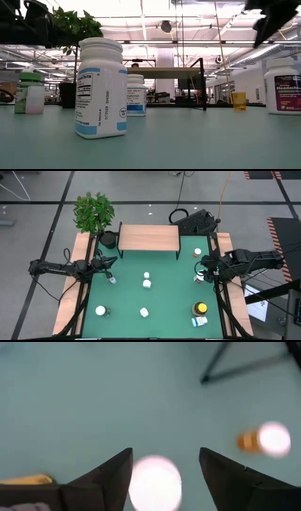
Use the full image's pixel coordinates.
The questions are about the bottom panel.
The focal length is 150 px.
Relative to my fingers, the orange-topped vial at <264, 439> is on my right.
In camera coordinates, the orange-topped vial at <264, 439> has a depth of 22.3 cm.
